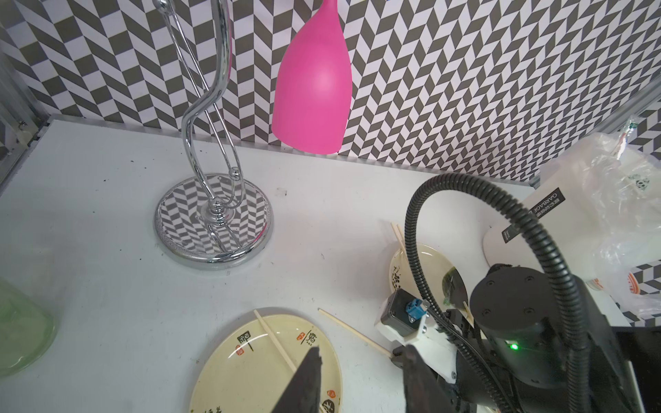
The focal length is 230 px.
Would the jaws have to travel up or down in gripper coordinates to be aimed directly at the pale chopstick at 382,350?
You'd move down.
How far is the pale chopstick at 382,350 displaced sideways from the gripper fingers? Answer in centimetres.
It comes to 4.4 cm to the right.
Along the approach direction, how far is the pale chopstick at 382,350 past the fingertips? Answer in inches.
6.1 in ahead.
